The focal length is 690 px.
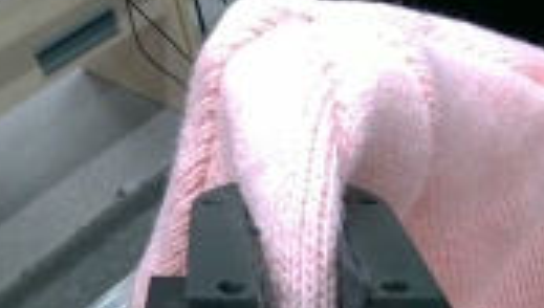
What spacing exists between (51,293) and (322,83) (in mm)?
1396

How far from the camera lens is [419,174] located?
0.12m

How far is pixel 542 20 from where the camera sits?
138.1cm

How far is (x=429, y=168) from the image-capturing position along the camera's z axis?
12.1 centimetres

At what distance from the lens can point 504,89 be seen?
139 millimetres

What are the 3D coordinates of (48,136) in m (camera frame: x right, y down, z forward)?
(-0.617, -0.047, 1.841)

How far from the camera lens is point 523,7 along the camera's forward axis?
1390 mm

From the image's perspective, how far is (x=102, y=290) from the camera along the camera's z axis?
1371mm

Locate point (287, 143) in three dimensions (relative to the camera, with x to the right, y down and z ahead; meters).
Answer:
(0.002, -0.001, 0.099)

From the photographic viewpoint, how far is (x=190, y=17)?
5.494ft

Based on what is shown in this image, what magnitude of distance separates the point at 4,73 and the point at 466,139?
1362 millimetres

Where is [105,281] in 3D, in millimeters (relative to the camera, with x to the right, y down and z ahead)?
(-350, 267, 1389)

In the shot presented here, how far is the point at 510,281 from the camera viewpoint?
0.15 metres

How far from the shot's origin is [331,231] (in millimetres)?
92
